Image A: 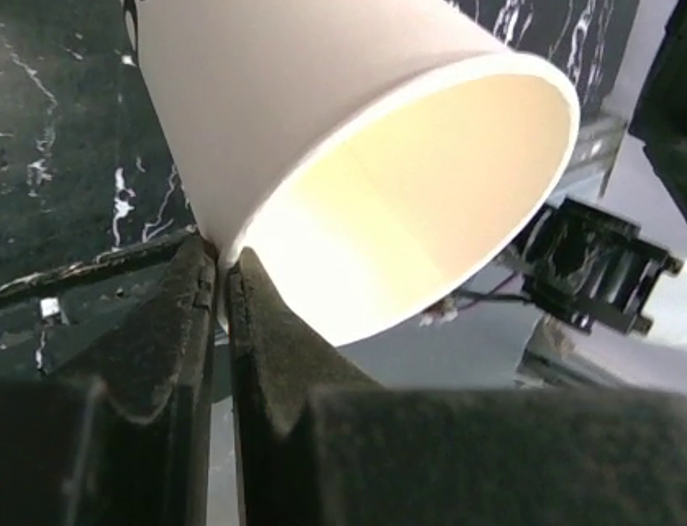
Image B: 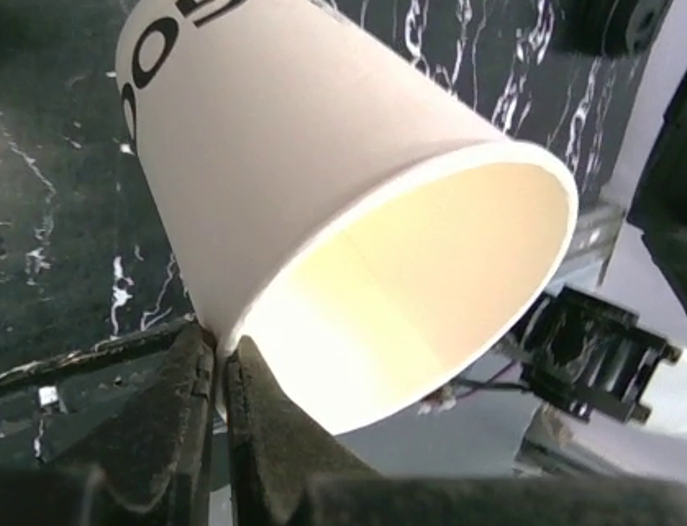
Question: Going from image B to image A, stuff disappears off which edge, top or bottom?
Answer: top

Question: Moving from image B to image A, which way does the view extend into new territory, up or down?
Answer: down

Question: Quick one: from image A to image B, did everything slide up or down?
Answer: down

